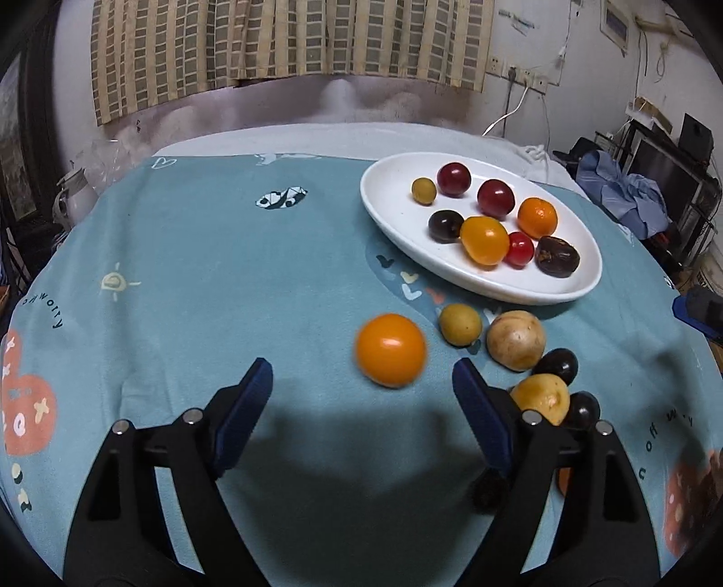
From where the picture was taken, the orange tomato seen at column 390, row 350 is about 12.8 cm away.
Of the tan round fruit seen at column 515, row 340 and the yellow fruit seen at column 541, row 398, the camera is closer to the yellow fruit.
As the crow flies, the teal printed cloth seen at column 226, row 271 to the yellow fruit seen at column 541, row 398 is 22.2 cm.
